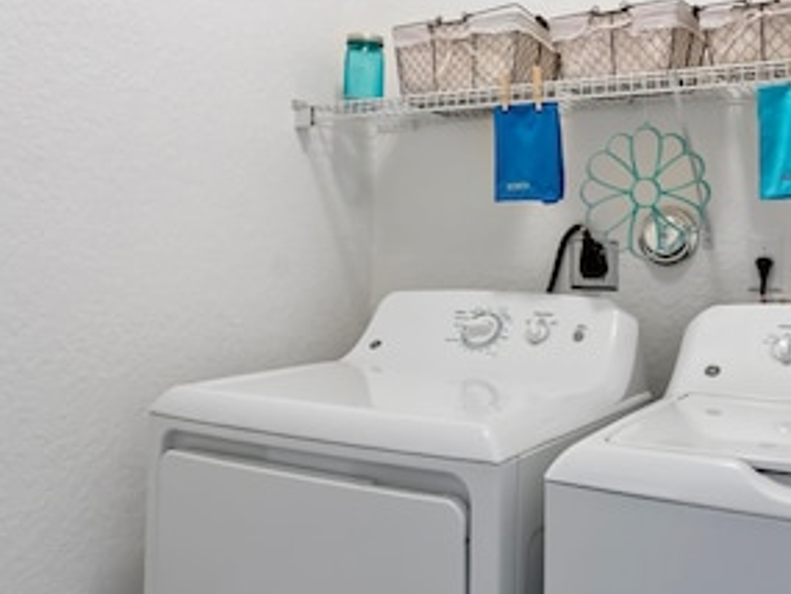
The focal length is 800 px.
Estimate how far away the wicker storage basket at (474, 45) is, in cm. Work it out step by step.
Edge pixels: (393, 69), (551, 40)
Real span: about 33.8 cm
Apparent span = sqrt((551 - 393)^2 + (69 - 40)^2) = 161 px
Distance from the camera = focal length * real span / apparent span = 800 * 33.8 / 161 = 168.0 cm
